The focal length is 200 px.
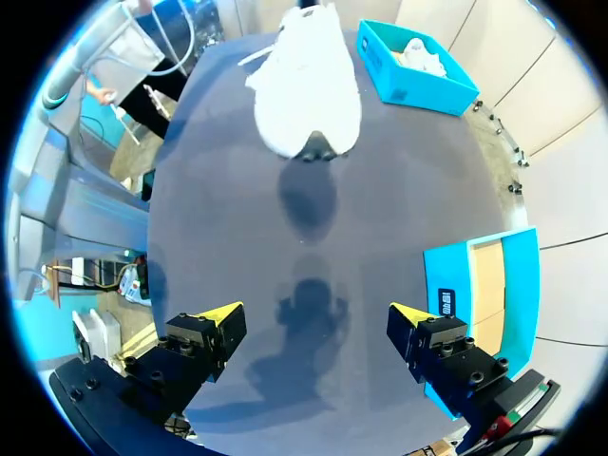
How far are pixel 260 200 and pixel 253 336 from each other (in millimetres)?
275

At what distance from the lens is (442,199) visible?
0.405 m

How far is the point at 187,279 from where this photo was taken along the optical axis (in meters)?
0.359

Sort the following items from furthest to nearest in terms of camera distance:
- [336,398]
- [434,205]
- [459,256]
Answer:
[434,205] → [336,398] → [459,256]

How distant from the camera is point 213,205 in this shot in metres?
0.388

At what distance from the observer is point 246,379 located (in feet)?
1.071

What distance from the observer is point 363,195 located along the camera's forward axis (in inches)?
15.75

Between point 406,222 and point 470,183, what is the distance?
0.260 meters

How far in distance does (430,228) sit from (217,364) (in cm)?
44.5

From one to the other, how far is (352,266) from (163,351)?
0.350 metres

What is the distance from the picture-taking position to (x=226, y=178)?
1.310ft

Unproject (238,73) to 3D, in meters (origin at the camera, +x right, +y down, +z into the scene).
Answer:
(-0.260, -0.530, 0.466)

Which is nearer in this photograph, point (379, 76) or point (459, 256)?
point (459, 256)

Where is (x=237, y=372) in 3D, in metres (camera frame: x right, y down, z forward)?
(-0.170, 0.298, 0.329)

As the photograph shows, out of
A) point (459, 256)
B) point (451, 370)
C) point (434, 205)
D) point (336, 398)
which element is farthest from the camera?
point (434, 205)

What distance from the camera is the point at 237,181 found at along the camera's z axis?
398 millimetres

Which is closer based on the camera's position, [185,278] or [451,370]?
[451,370]

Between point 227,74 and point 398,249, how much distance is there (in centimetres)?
74.5

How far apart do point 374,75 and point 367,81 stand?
3.3 centimetres

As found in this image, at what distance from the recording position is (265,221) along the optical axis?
385 millimetres

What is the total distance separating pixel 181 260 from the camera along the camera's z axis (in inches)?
14.39

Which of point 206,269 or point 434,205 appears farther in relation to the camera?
point 434,205

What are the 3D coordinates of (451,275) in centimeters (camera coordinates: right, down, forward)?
(23.1, 7.1, 28.4)
